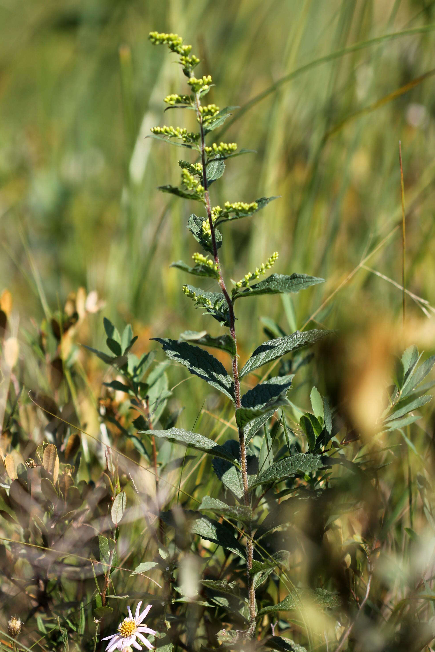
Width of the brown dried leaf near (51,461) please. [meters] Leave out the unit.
0.012

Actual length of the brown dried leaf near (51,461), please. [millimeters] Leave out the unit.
30

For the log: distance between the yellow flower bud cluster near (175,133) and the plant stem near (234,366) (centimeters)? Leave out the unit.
15.9

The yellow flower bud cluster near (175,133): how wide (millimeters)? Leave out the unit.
7

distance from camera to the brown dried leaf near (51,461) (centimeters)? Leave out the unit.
60.9

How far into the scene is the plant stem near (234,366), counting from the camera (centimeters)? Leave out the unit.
54.9

